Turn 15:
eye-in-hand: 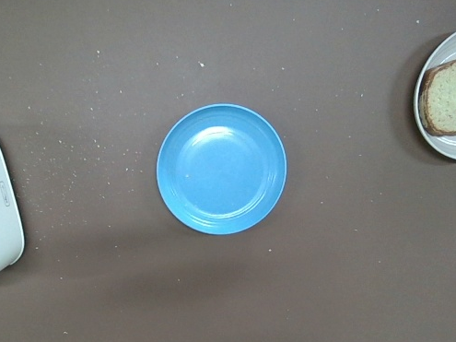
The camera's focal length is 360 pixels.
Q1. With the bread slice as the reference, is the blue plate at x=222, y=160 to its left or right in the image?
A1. left

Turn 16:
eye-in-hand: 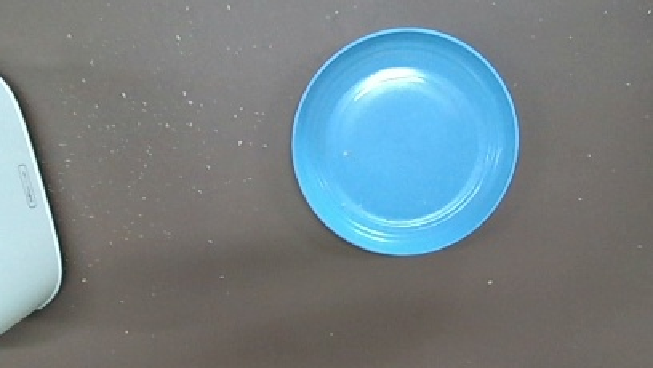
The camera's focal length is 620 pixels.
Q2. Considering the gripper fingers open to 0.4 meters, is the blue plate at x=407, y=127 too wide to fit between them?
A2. no

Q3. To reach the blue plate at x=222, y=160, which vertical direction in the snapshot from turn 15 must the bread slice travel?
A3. down

